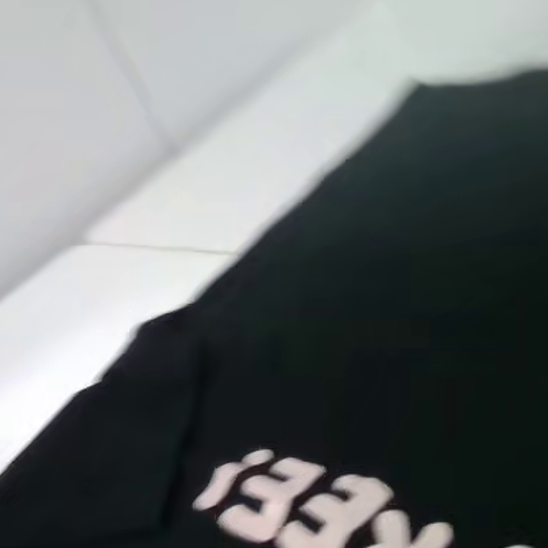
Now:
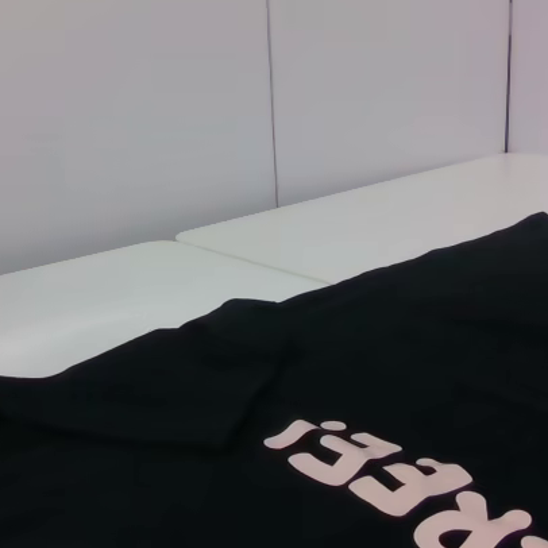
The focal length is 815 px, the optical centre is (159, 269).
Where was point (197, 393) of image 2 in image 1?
[126, 461]
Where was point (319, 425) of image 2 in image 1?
[243, 462]
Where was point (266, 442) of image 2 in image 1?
[195, 503]
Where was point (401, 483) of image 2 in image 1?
[324, 522]
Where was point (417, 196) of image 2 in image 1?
[304, 99]
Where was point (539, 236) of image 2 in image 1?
[420, 123]
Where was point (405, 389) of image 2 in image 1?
[317, 383]
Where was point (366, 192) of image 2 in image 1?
[256, 110]
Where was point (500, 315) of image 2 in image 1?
[394, 246]
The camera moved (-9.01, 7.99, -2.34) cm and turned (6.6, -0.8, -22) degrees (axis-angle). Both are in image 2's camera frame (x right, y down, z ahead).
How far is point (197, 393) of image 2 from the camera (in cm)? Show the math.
In image 1: (126, 461)
Lens distortion: small
Corrected for the turn = (126, 461) rotated by (-6.6, 0.8, 22) degrees = (46, 535)
Disparity in x = 46 - 197 = -151 px
Pixels from centre = 46 - 159 = -113 px
Depth = (focal length · move right - pixels from centre · move ahead) / disparity = (815 · (-9.01) - (-113) · (-2.34)) / (-151) = (-7343.15 - 264.42) / (-151) = -7607.57 / (-151) = 50.4 cm
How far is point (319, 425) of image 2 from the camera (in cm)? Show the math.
In image 1: (243, 462)
Lens distortion: small
Corrected for the turn = (243, 462) rotated by (-6.6, 0.8, 22) degrees = (158, 583)
Disparity in x = 158 - 319 = -161 px
Pixels from centre = 158 - 159 = -1 px
Depth = (focal length · move right - pixels from centre · move ahead) / disparity = (815 · (-9.01) - (-1) · (-2.34)) / (-161) = (-7343.15 - 2.34) / (-161) = -7345.49 / (-161) = 45.6 cm
